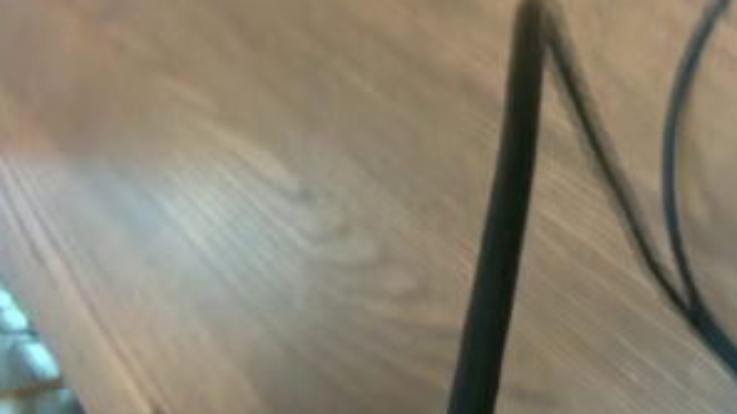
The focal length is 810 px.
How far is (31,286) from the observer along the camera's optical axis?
68.9 centimetres

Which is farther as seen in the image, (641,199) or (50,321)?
(50,321)

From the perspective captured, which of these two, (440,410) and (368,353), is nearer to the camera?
(440,410)

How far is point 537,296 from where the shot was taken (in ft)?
1.07

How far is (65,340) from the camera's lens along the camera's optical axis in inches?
25.17

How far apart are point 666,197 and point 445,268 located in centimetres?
11.1

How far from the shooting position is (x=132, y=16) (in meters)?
0.59

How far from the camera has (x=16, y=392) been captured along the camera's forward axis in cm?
226.9

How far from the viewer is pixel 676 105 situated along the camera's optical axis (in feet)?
0.94

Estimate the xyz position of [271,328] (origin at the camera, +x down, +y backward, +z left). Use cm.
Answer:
(6.8, -45.3, 5.3)

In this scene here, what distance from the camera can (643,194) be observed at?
0.29m

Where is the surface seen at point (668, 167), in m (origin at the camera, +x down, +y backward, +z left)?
(-0.015, -0.287, -0.110)

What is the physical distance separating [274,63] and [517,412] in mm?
242

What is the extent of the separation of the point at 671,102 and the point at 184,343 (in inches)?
13.55

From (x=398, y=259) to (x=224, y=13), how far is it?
0.21 meters

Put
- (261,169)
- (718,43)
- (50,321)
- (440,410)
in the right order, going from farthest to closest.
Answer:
(50,321), (261,169), (440,410), (718,43)

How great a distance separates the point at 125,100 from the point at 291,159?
7.63 inches

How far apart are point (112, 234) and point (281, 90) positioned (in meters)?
0.21

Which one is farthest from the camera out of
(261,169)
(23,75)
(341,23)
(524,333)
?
(23,75)

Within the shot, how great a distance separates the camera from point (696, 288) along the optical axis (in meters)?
0.28

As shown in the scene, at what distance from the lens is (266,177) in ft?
1.52

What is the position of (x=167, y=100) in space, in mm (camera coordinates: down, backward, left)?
(-68, -547, 129)
